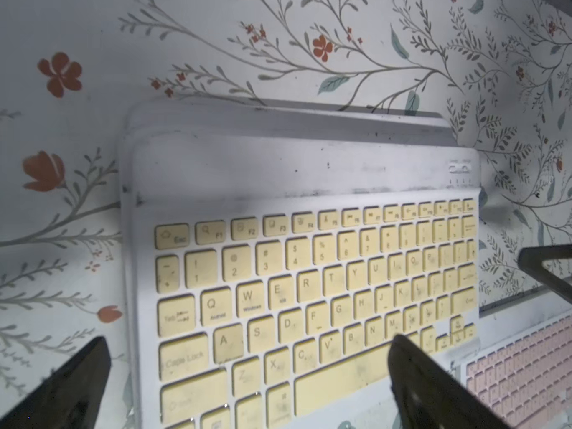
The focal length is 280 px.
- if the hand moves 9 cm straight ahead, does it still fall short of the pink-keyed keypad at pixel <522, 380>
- yes
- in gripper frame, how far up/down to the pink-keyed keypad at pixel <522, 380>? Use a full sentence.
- The up/down move of the end effector in its own frame that lines it up with the pink-keyed keypad at pixel <522, 380> is 20.7 cm down.
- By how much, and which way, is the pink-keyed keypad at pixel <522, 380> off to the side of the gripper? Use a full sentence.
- The side offset from the fingertips to the pink-keyed keypad at pixel <522, 380> works out to 28.5 cm right.
